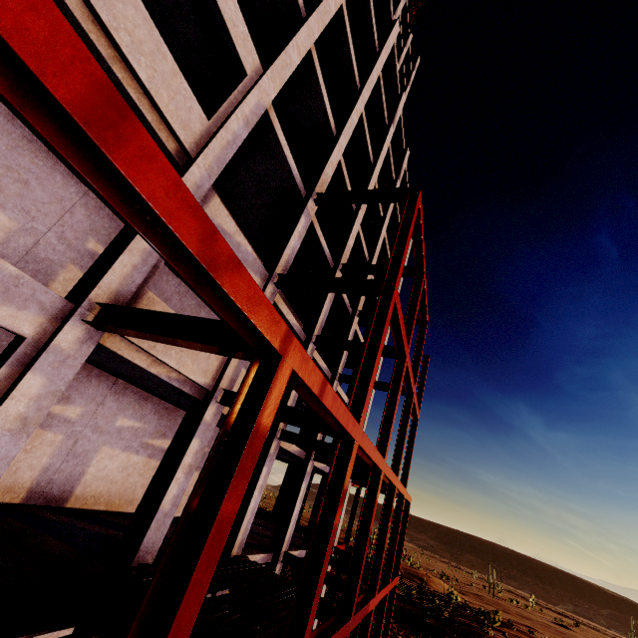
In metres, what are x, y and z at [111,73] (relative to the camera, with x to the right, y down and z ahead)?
(-3.68, -4.35, 5.64)

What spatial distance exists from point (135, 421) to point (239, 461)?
32.3 feet

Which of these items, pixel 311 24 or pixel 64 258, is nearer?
pixel 64 258

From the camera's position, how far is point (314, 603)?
18.4 feet

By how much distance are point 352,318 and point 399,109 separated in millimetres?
15102

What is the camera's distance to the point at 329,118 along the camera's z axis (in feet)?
43.3

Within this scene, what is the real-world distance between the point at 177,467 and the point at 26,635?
12.8 ft

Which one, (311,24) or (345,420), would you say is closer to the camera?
(345,420)

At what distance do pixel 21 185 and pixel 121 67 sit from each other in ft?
13.9

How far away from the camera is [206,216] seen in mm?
2410

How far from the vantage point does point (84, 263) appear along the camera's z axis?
29.5 feet

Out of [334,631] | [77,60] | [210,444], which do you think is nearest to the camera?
[77,60]

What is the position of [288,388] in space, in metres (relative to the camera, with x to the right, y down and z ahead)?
(-1.18, 2.69, 12.38)

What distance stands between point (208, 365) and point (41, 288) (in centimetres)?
403

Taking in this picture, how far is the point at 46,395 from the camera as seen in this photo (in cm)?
495

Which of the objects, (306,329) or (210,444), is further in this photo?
(210,444)

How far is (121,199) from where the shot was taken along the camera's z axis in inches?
85.6

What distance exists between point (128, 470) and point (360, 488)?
18.0 m

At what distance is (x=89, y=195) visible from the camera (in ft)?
29.3

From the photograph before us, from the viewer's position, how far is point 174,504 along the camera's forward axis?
7559 millimetres

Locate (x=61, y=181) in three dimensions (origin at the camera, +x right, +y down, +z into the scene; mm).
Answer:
(-6696, -3562, 8289)

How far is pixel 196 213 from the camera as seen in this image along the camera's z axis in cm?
232

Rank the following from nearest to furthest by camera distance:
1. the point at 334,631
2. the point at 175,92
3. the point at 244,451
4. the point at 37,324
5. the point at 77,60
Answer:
the point at 77,60 < the point at 244,451 < the point at 37,324 < the point at 175,92 < the point at 334,631
